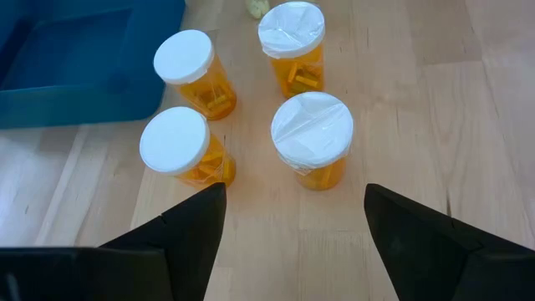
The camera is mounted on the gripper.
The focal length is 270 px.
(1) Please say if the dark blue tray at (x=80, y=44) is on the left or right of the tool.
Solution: Left, as far as I can tell.
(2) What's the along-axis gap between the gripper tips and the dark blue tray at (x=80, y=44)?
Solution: About 27.1 centimeters, forward only.
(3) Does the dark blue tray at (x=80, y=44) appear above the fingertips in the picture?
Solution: Yes.
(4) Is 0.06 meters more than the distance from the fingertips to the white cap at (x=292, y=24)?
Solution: No.
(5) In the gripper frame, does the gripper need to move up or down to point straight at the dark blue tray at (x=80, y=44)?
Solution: Move up.
